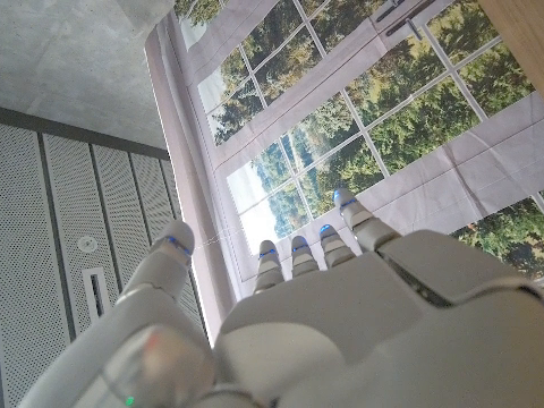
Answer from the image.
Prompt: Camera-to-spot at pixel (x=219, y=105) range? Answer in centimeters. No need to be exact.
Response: 82

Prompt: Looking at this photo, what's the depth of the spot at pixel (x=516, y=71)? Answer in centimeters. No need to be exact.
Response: 43

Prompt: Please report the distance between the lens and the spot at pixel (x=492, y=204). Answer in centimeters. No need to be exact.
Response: 43

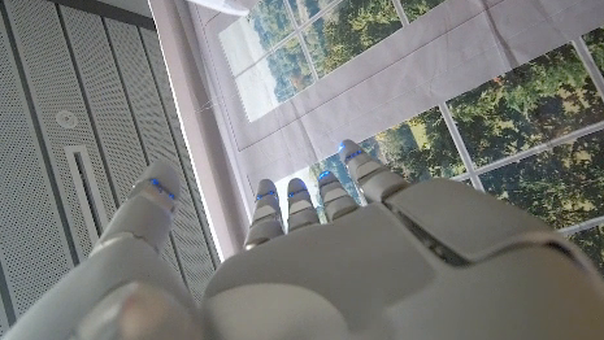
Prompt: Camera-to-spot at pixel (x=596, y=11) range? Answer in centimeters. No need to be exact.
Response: 43

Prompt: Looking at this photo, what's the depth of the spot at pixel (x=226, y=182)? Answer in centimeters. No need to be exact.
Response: 74

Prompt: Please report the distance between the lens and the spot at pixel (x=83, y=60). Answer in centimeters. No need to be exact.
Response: 126

